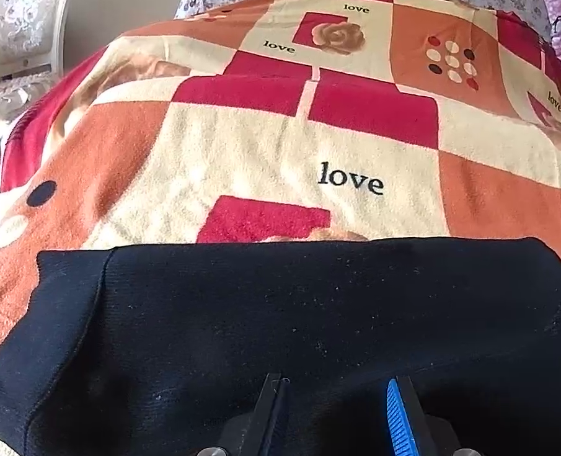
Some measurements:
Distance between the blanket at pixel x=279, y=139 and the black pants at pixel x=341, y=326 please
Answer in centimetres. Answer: 21.4
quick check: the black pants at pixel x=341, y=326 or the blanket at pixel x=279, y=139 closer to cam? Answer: black pants
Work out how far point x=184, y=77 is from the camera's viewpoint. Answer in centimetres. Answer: 38.7
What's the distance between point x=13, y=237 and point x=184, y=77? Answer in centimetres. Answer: 23.8
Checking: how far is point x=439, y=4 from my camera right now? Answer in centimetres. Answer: 74.4
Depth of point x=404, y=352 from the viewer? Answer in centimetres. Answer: 14.7
